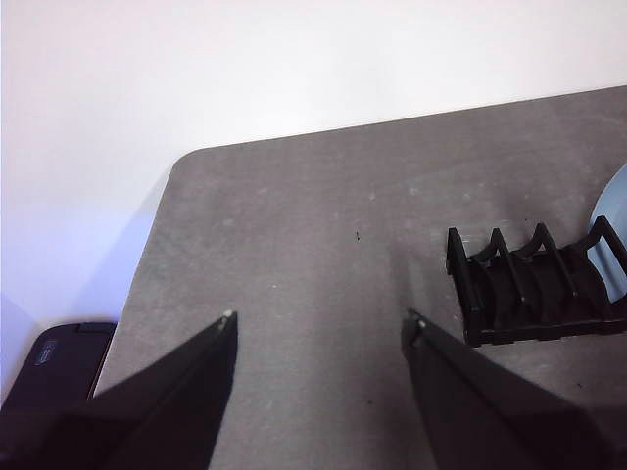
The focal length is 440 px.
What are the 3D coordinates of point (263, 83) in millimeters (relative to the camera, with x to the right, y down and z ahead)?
(-105, -275, 807)

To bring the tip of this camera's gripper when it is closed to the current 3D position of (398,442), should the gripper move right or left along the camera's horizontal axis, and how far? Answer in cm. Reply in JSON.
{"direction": "right", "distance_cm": 8.0}

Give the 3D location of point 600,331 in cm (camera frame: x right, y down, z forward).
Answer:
(31.3, 10.8, 50.2)

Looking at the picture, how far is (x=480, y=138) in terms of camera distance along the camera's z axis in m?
0.776

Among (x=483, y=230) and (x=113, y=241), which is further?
(x=113, y=241)

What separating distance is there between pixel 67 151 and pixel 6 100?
0.437 ft

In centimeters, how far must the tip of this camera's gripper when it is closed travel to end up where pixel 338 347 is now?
43.1

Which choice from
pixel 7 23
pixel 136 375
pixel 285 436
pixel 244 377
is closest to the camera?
pixel 136 375

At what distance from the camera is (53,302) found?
1.277m

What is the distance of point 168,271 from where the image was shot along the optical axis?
0.684 metres

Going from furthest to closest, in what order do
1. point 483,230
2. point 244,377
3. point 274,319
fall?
1. point 483,230
2. point 274,319
3. point 244,377

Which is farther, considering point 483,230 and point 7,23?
point 7,23

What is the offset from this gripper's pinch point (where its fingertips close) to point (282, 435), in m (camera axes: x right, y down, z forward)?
(-0.042, 0.191, 0.354)

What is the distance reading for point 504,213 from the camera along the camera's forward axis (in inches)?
25.63

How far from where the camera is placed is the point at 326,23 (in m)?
0.730

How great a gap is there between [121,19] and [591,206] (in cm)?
76.9

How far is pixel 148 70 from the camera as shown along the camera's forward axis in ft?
2.569

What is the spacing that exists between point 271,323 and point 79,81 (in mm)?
571

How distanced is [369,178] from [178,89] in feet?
1.264

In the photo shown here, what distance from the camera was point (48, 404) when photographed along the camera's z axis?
1157mm

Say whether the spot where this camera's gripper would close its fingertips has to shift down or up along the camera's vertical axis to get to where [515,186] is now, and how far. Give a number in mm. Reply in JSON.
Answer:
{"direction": "up", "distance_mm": 102}

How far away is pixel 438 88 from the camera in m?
0.817

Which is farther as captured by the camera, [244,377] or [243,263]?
[243,263]

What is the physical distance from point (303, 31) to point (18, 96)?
1.744 ft

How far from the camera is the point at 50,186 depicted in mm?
964

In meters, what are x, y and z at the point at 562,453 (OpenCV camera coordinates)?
(0.033, 0.029, 0.060)

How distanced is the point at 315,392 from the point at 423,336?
433 millimetres
